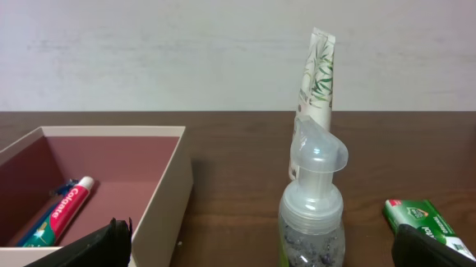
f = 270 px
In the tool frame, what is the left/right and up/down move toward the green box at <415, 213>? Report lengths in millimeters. Right 175 mm; down 123 mm
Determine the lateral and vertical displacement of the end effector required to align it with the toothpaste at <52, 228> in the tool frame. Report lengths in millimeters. Left 231 mm; down 132 mm
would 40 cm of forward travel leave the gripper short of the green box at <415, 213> No
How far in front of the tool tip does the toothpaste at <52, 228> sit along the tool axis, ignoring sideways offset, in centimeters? 15 cm
